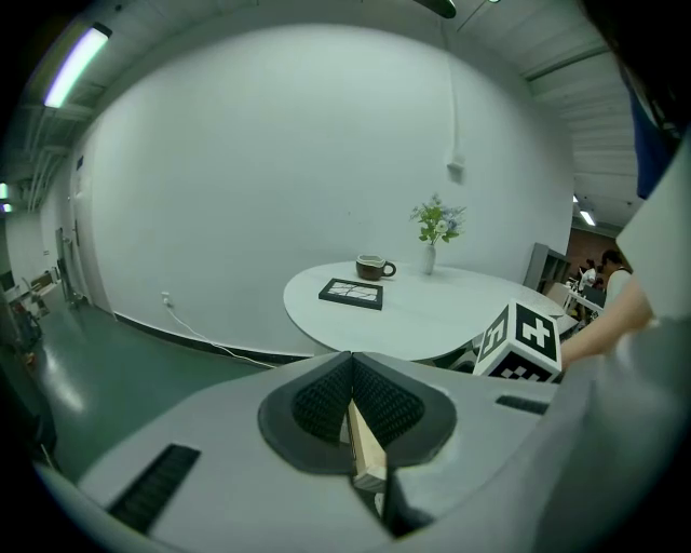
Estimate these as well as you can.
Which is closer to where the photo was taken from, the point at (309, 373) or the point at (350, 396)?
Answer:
the point at (309, 373)
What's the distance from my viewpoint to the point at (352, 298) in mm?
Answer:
384 millimeters
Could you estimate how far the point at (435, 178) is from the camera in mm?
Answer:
708 millimeters
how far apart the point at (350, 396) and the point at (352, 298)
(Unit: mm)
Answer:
287 millimeters
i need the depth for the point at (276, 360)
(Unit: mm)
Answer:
979 millimeters
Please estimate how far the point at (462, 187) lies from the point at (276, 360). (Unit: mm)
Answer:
1562 millimeters
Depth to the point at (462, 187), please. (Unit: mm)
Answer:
730 millimeters
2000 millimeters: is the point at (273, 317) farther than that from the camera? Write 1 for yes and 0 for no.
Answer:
0
